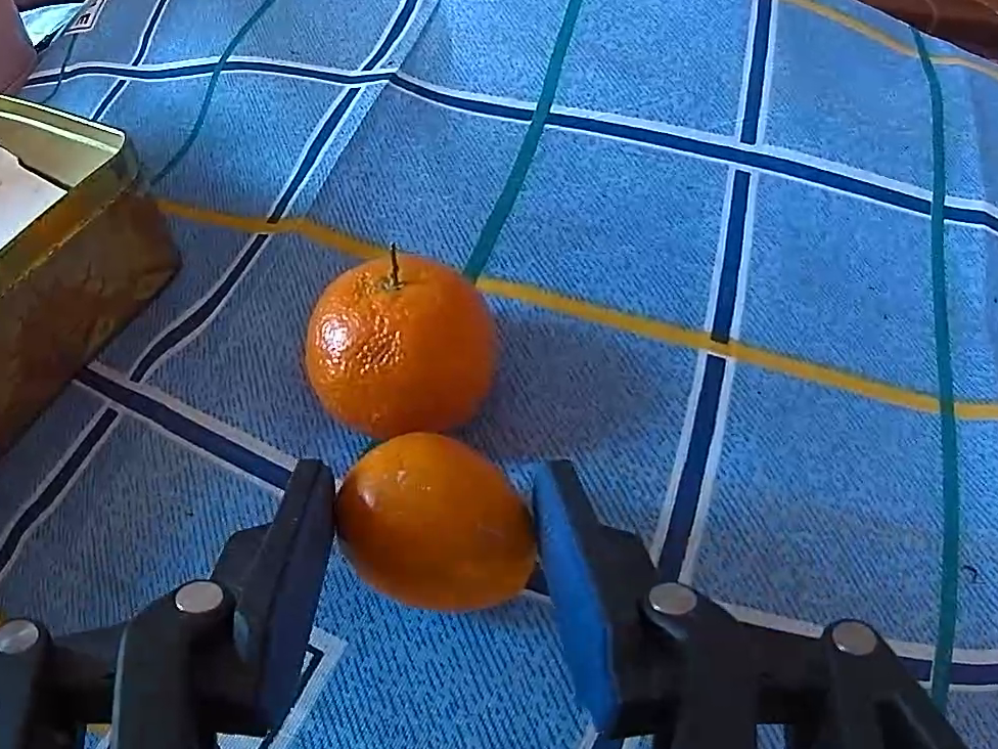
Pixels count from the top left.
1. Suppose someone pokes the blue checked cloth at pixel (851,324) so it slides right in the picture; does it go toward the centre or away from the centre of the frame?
away from the centre
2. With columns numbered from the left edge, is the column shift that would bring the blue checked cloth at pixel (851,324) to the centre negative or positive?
negative
